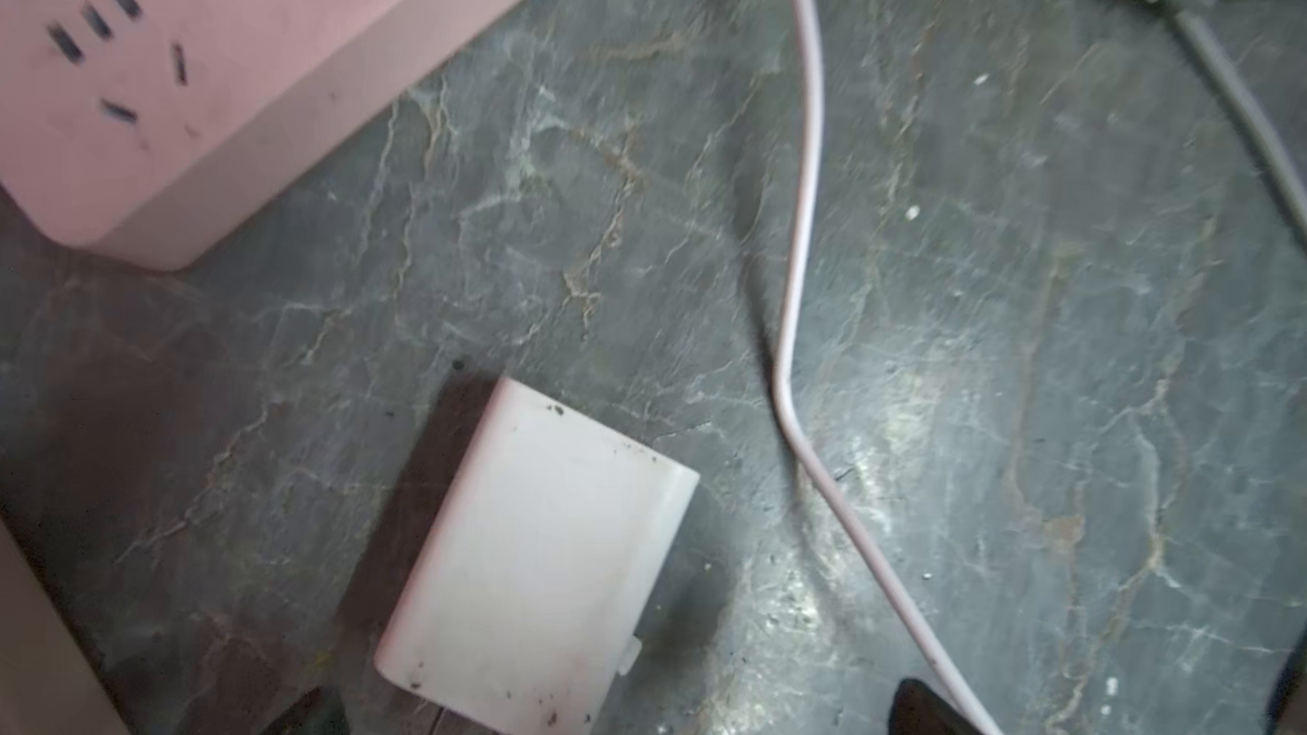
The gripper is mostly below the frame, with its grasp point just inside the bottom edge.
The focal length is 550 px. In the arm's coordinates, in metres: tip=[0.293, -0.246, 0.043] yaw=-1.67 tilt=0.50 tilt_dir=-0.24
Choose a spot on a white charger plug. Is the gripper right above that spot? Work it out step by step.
White charger plug: pixel (542, 567)
Spot straight below the gripper: (610, 669)
Gap right in the picture ~ -0.014 m
Gap up in the picture ~ 0.020 m
Picture right, in the arm's axes = (cos(yaw), sin(yaw)) = (cos(-1.67), sin(-1.67)) = (-0.099, -0.995)
Picture up, in the arm's axes = (-sin(yaw), cos(yaw)) = (0.995, -0.099)
Move = gap right * picture right + gap up * picture up = -0.014 * (-0.099, -0.995) + 0.020 * (0.995, -0.099) = (0.021, 0.012) m
New position = tip + move = (0.293, -0.246) + (0.021, 0.012) = (0.314, -0.234) m
Distance to move = sqrt(0.021**2 + 0.012**2) = 0.024 m
Lined up (within 0.02 m)? 0.024 >= 0.02, so no
